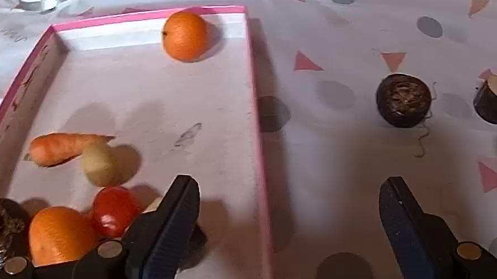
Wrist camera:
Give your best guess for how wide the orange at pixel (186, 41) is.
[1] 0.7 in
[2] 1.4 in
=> 2
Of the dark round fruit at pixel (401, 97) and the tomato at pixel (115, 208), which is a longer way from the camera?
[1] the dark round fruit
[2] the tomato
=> 1
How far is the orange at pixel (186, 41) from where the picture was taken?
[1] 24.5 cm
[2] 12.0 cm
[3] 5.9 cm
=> 1
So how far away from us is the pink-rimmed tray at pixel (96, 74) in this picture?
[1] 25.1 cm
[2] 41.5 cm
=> 1
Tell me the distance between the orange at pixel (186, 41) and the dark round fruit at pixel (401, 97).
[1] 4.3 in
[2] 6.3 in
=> 2
